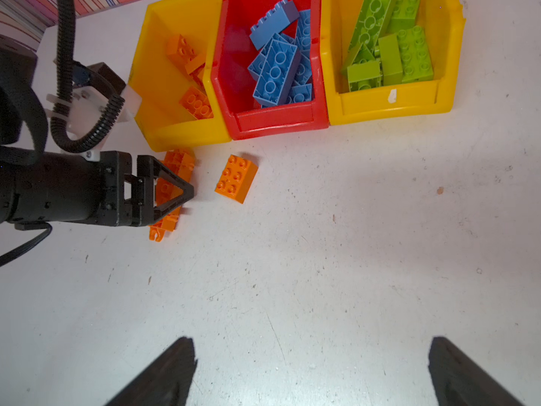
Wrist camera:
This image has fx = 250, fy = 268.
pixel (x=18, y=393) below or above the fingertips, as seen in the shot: below
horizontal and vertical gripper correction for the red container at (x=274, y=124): left by 36 mm, up by 37 mm
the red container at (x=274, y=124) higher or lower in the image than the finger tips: higher
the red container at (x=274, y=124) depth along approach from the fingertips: 236 mm
